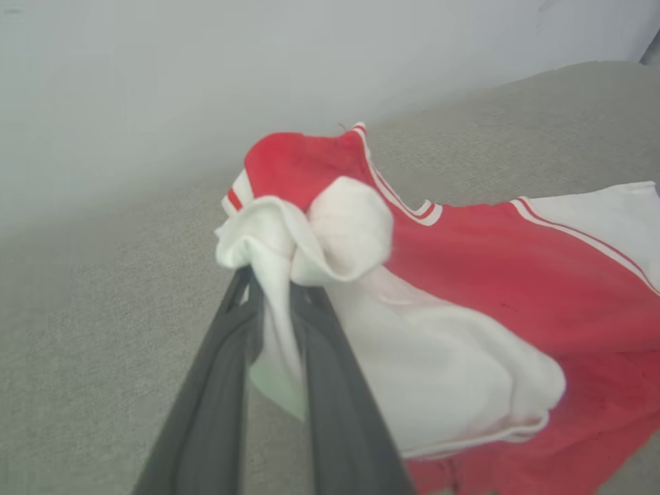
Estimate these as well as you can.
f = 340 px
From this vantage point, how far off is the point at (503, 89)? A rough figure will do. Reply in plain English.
Measured from the camera, the point at (503, 89) is 48cm away.
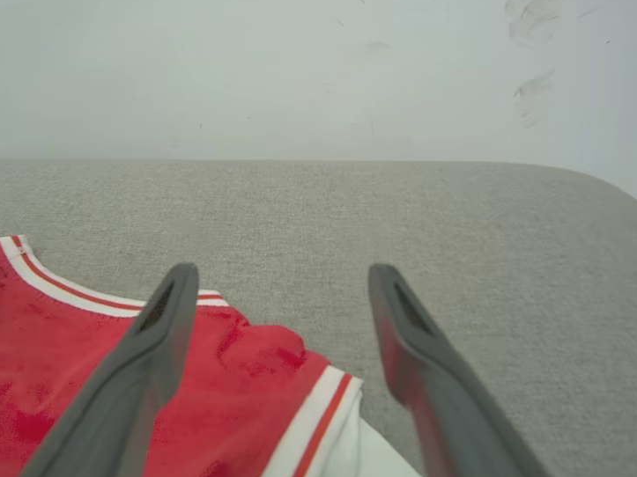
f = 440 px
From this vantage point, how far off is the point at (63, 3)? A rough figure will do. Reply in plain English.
Measured from the camera, the point at (63, 3) is 49cm away.
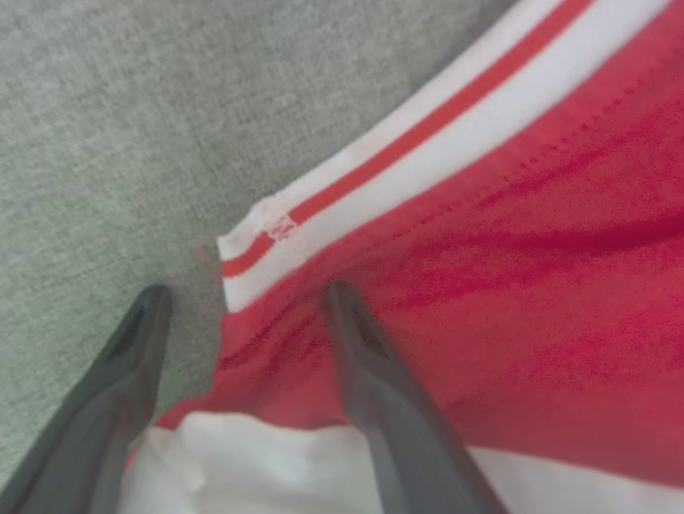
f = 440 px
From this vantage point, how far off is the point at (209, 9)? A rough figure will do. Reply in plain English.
Measured from the camera, the point at (209, 9) is 7cm away.
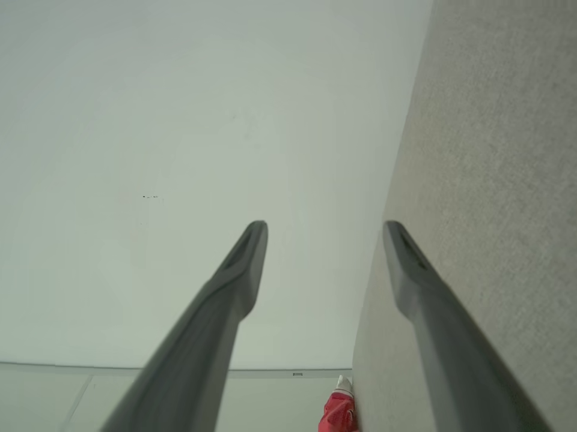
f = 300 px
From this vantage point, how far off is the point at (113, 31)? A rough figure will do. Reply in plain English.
Measured from the camera, the point at (113, 31) is 54cm away.
